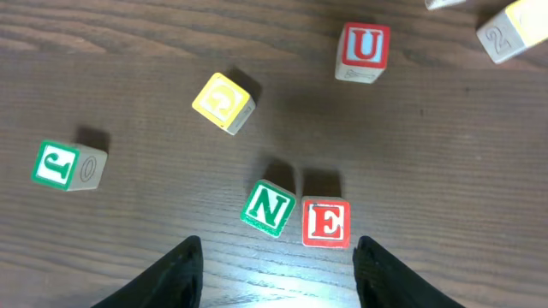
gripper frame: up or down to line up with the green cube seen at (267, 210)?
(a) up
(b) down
b
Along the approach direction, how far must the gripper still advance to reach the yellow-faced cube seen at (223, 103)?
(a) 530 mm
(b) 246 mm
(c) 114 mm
c
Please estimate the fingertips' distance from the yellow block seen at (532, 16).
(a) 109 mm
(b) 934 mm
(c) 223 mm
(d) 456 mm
c
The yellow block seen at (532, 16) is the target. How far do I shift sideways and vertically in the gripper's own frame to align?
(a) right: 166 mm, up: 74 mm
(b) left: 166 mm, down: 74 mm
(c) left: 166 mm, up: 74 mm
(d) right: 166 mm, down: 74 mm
a
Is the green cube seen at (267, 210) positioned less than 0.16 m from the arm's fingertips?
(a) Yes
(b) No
a
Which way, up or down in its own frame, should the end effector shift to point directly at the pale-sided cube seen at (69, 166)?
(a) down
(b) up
a
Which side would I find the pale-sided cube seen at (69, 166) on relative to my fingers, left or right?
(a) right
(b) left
b
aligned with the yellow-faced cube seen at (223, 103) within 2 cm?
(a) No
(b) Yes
a
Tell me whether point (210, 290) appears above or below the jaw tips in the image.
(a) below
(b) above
a
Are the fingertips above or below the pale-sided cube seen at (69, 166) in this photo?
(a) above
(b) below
b
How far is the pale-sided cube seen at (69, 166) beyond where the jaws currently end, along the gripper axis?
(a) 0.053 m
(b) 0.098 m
b
